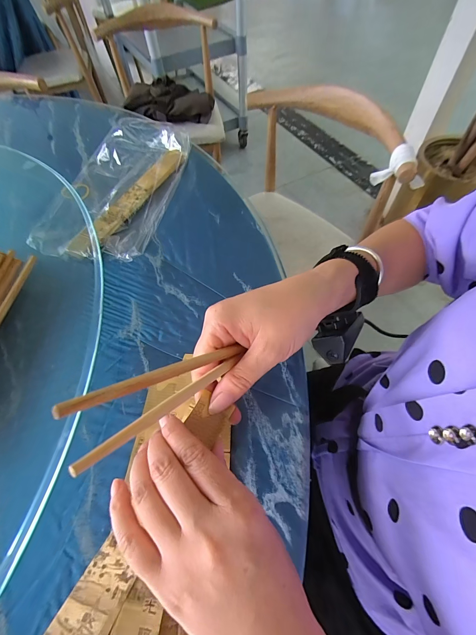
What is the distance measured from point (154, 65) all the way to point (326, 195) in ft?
3.359

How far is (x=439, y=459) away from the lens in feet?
0.635

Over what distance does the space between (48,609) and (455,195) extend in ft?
4.650

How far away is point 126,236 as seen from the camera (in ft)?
1.348

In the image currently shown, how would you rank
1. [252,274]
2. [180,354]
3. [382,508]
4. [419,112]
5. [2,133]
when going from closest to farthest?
[382,508]
[180,354]
[252,274]
[2,133]
[419,112]

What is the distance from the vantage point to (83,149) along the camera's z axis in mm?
555

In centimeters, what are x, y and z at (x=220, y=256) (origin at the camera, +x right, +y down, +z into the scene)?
(-2.4, -8.3, 39.6)

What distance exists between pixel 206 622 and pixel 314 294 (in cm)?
19.5

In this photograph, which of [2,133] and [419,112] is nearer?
[2,133]

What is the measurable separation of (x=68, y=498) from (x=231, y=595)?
189mm

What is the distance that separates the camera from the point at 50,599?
0.745ft

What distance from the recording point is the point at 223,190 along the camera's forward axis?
1.502 feet

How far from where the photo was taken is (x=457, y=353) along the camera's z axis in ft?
0.629

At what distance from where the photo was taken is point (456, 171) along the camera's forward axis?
1.006 m

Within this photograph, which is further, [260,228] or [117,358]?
[260,228]

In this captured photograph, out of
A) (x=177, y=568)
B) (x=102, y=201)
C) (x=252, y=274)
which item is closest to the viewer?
(x=177, y=568)

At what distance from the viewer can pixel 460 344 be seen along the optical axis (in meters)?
0.191

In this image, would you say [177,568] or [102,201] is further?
[102,201]

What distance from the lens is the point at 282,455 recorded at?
0.270 metres

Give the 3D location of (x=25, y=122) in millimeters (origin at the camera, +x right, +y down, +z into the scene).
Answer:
(-458, -420, 622)

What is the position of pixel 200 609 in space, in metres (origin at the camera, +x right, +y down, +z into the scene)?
(-0.019, 0.148, 0.146)

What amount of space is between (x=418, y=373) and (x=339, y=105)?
0.712m

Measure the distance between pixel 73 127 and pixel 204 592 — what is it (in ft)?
2.570
